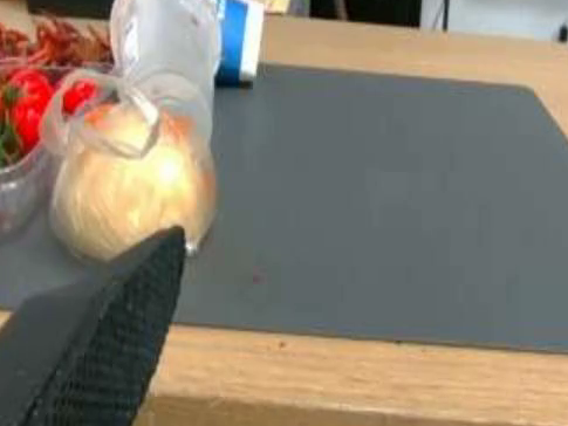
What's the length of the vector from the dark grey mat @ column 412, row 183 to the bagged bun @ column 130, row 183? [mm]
181

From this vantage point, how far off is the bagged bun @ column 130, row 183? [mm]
288

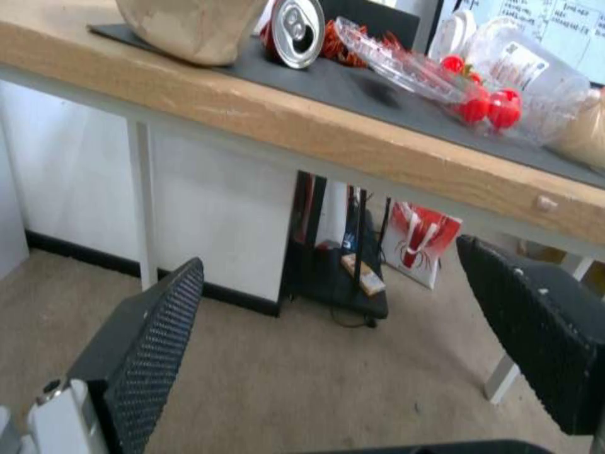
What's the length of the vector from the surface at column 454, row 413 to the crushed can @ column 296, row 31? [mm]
1005

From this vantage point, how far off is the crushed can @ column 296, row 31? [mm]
279

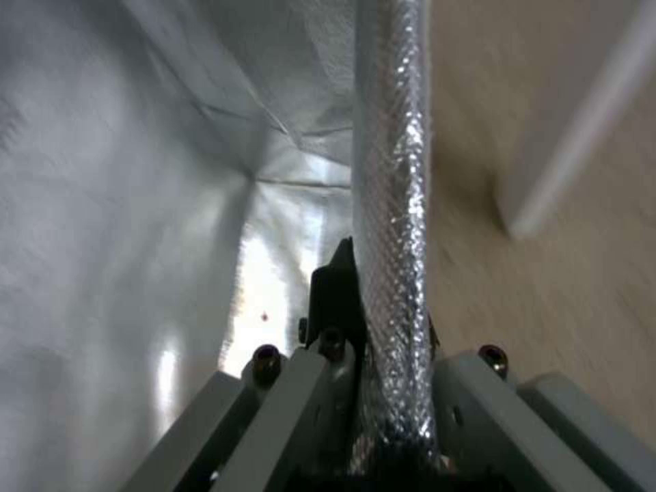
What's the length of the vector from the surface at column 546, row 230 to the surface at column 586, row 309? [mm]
69

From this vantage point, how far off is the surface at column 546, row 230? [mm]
348

